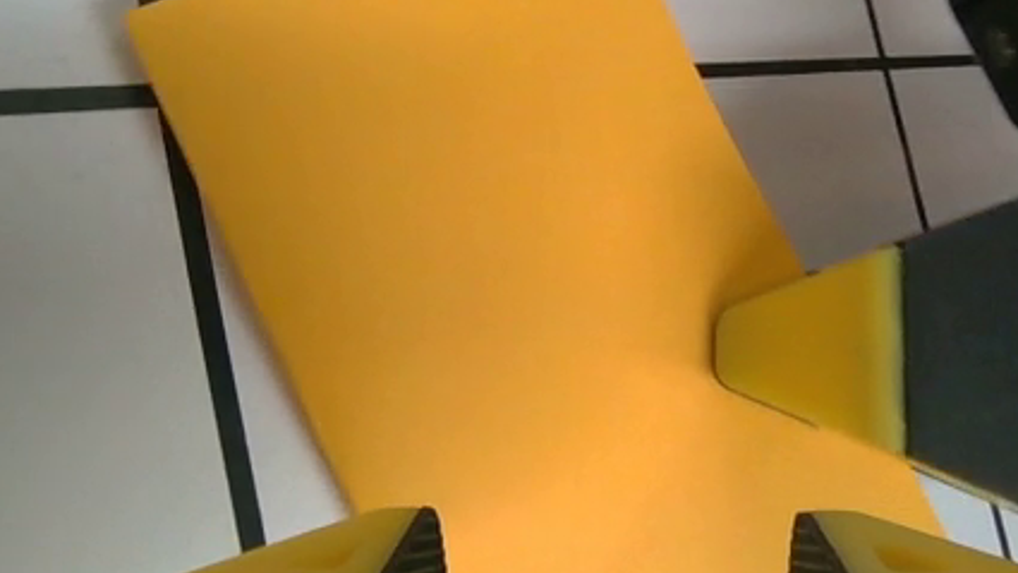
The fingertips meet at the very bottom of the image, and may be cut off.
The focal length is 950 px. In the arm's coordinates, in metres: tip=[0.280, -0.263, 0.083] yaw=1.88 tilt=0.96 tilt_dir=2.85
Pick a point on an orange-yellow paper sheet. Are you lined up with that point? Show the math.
Orange-yellow paper sheet: at (494, 214)
Going straight down, the gripper lands at: (313, 524)
Offset right in the image ≈ 0.024 m
Offset up in the image ≈ 0.053 m
Image right, in the arm's axes = (cos(yaw), sin(yaw)) = (cos(1.88), sin(1.88)) = (-0.304, 0.953)
Image up, in the arm's axes = (-sin(yaw), cos(yaw)) = (-0.953, -0.304)
Move = offset right · image right + offset up · image up = 0.024 · (-0.304, 0.953) + 0.053 · (-0.953, -0.304) = (-0.058, 0.007) m
New position = tip + move = (0.280, -0.263) + (-0.058, 0.007) = (0.222, -0.256) m
Length of the move = √((-0.058)² + 0.007²) = 0.058 m
Lined up (within 0.02 m)? 0.058 ≥ 0.02, so no
